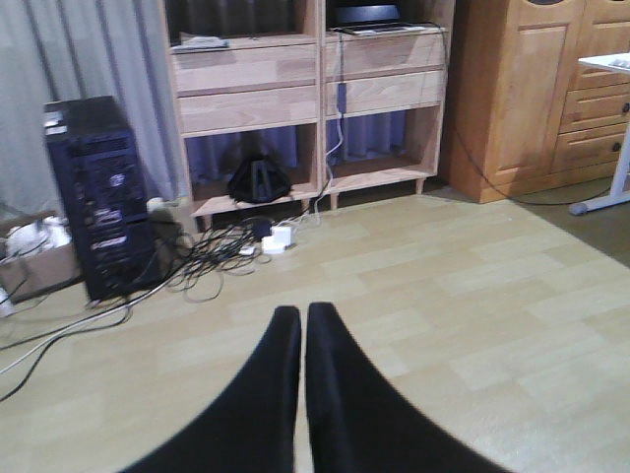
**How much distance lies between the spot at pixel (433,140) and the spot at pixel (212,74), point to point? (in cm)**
Approx. 108.7 centimeters.

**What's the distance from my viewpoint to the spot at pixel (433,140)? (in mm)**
Approx. 2309 millimeters.

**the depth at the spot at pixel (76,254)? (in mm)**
Approx. 1614 millimeters.

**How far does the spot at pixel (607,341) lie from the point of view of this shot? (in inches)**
Approx. 56.7 inches.

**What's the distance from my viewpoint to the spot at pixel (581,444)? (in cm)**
Approx. 113.7 centimeters.

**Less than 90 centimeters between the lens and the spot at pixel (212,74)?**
No.

